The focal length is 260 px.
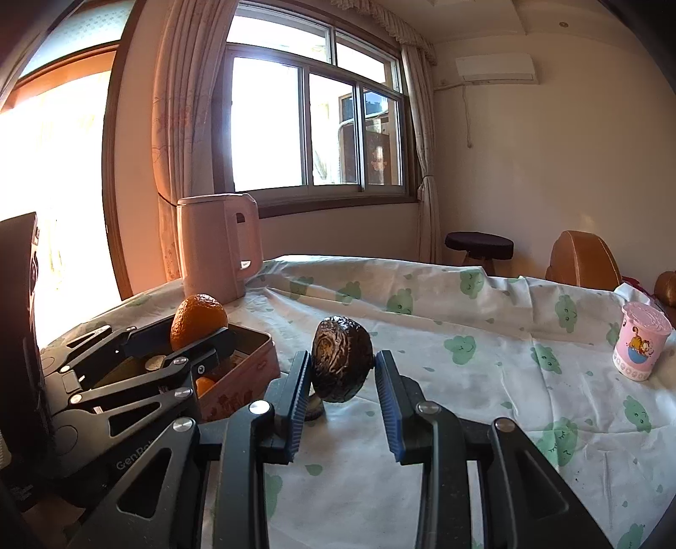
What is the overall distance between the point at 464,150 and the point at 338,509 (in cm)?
268.5

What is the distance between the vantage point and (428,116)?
1874 millimetres

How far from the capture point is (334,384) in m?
0.104

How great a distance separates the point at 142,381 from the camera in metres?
0.086

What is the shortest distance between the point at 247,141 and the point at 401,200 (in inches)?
53.84

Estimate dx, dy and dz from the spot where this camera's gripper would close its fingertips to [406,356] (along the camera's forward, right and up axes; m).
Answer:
(0.173, 0.079, -0.044)

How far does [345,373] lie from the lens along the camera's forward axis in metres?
0.103

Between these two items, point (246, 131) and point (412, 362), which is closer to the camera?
point (412, 362)

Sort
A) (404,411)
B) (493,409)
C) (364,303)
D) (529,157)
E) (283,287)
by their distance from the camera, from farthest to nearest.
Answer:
(529,157) → (283,287) → (364,303) → (493,409) → (404,411)

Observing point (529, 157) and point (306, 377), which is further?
point (529, 157)

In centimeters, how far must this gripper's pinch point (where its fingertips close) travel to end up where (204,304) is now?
9.3

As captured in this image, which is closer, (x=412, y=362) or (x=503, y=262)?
(x=412, y=362)

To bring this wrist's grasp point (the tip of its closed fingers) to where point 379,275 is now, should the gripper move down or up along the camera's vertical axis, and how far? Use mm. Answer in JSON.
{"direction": "up", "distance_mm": 64}

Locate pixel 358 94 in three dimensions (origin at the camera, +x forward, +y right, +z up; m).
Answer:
(1.557, 0.131, 1.499)

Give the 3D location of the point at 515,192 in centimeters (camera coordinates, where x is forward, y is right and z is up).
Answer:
(182.4, 157.2, 88.5)

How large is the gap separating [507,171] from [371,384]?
2.441 metres

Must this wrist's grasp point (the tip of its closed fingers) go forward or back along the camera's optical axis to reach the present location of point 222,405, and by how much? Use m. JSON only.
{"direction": "forward", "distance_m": 0.073}

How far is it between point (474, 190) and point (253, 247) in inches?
91.93

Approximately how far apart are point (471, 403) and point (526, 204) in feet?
7.730

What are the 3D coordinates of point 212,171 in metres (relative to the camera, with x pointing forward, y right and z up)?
(1.016, -0.603, 0.560)

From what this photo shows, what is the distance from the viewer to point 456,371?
0.875 ft

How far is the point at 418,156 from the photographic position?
2.031 metres

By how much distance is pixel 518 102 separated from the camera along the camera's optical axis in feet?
4.754

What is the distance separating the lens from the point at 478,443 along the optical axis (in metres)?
0.061

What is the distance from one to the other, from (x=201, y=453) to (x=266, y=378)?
0.685 ft

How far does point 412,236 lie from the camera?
2294 mm

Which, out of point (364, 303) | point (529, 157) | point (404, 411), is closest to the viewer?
point (404, 411)
